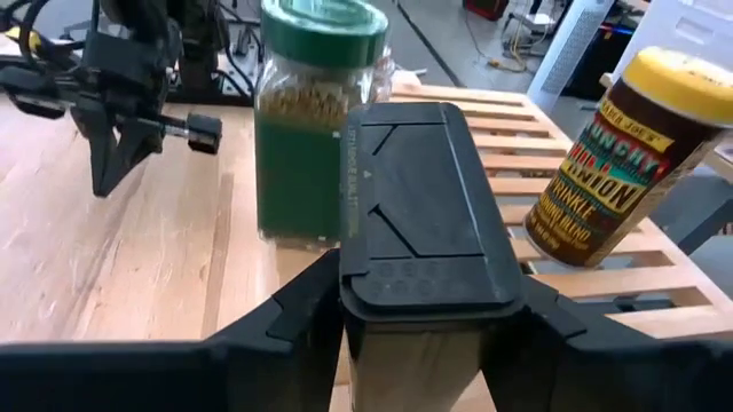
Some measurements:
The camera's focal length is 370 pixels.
Treating the image as a 2D array with row 0 at the bottom, is the black lid near (431,267) in a higher-numbered row than the jar near (662,120)?
=> No
Sorting by position in the frame with the highest in the image listed first, which of the black lid near (431,267) or the jar near (662,120) comes first?
=> The jar
Going left to right through the image, is the jar near (662,120) the first of the jar near (662,120) and the black lid near (431,267) you would count?
=> No
To move the black lid near (431,267) onto the spot of the jar near (662,120) by the shortest path, which way does it go in the image, left or right?
=> Right
Using a heat-style depth colormap where near is light and far is dark, would the black lid near (431,267) or the jar near (662,120) be the darker patch? Answer the black lid near (431,267) or the jar near (662,120).
=> The jar
